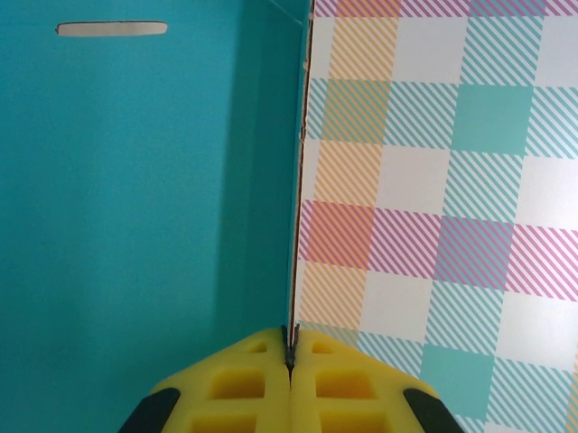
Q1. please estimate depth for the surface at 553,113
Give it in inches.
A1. 17 in

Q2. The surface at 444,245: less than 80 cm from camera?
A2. yep

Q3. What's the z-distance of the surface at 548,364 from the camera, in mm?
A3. 450 mm

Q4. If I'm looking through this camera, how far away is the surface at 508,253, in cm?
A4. 46 cm

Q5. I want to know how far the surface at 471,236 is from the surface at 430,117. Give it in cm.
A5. 17 cm

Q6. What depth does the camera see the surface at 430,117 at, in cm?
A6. 47 cm

